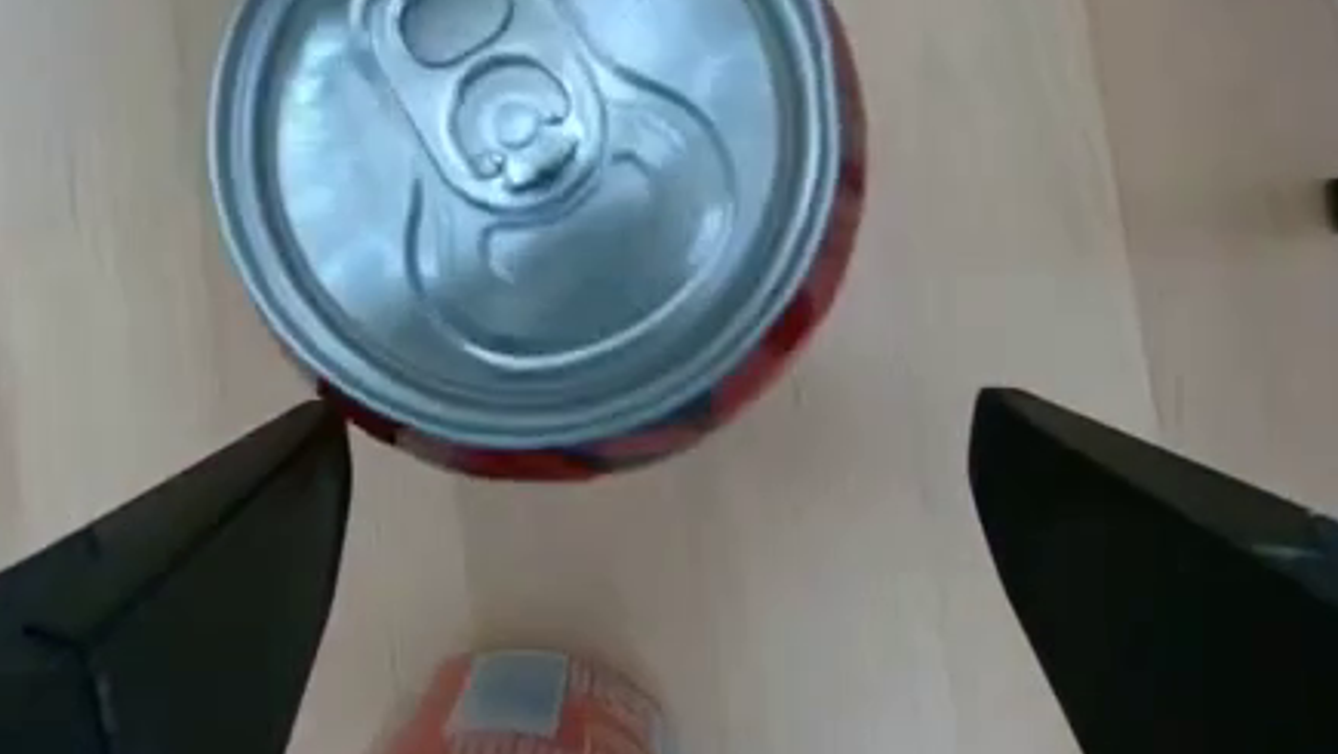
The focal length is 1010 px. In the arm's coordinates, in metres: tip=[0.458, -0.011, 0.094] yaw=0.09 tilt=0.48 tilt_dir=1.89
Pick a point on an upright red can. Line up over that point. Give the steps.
Upright red can: at (527, 140)
Spot straight below the gripper: (656, 454)
Offset right in the picture ≈ -0.010 m
Offset up in the picture ≈ 0.029 m
Picture right, in the arm's axes = (cos(yaw), sin(yaw)) = (cos(0.09), sin(0.09)) = (0.996, 0.090)
Picture up, in the arm's axes = (-sin(yaw), cos(yaw)) = (-0.090, 0.996)
Move = offset right * picture right + offset up * picture up = -0.010 * (0.996, 0.090) + 0.029 * (-0.090, 0.996) = (-0.013, 0.028) m
Target = tip + move = (0.458, -0.011) + (-0.013, 0.028) = (0.445, 0.017) m
Length of the move = sqrt((-0.013)^2 + 0.028^2) = 0.031 m
Lined up before moving (within 0.02 m)? 0.031 >= 0.02, so no
